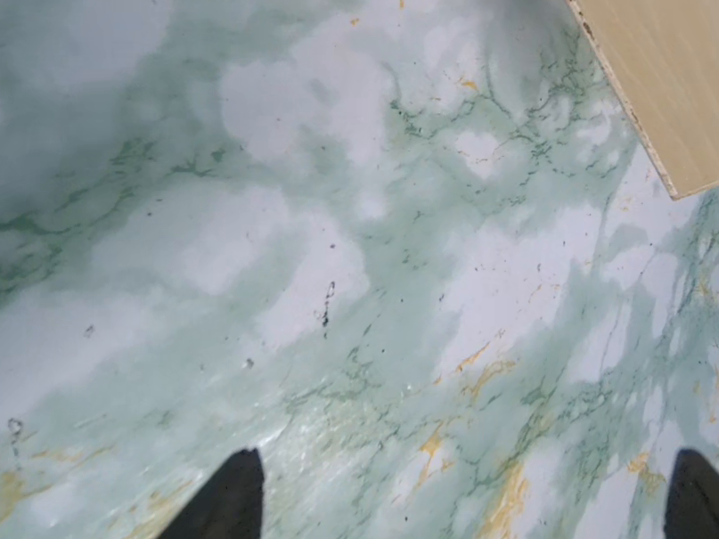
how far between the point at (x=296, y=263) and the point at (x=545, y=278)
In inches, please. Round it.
5 inches

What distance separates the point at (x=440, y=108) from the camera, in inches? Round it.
8 inches

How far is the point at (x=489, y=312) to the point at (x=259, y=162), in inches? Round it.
4 inches

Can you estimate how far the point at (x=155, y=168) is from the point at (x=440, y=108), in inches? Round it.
4 inches

